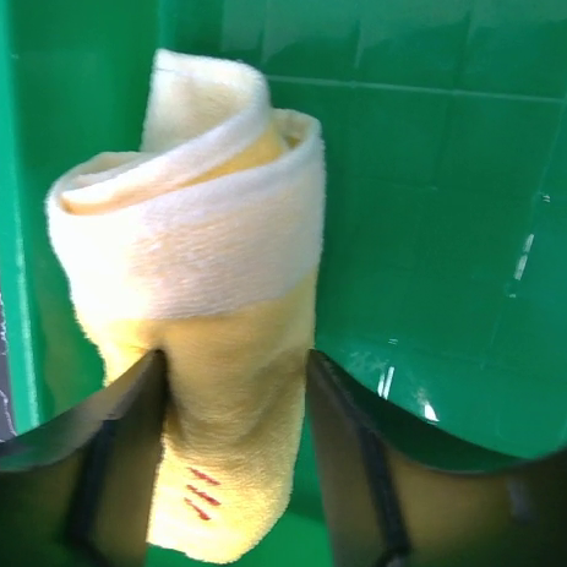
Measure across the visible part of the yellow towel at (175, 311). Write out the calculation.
Actual size ≈ 14.2 cm
Edges: (154, 543), (199, 56)
Apparent size = √((199 - 154)² + (543 - 56)²) = 489 px
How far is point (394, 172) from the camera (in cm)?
14.2
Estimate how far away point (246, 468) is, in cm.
13.7
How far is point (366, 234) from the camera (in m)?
0.151
